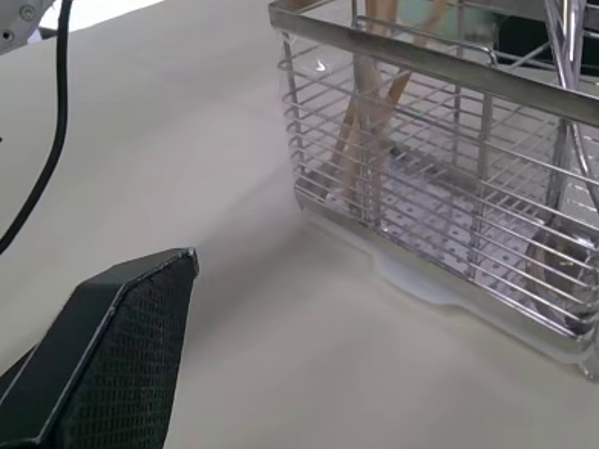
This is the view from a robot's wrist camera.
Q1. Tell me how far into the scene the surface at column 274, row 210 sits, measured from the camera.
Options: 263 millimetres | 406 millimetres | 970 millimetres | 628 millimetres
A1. 406 millimetres

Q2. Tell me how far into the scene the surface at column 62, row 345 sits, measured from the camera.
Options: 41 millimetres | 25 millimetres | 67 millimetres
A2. 67 millimetres

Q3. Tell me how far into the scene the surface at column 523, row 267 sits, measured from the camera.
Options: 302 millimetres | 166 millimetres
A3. 302 millimetres

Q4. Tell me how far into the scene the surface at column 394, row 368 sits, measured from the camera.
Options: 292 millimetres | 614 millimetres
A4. 292 millimetres

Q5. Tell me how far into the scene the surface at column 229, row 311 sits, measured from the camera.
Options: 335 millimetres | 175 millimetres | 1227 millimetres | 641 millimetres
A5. 335 millimetres

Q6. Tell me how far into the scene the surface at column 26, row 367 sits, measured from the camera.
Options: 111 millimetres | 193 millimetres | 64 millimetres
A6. 64 millimetres

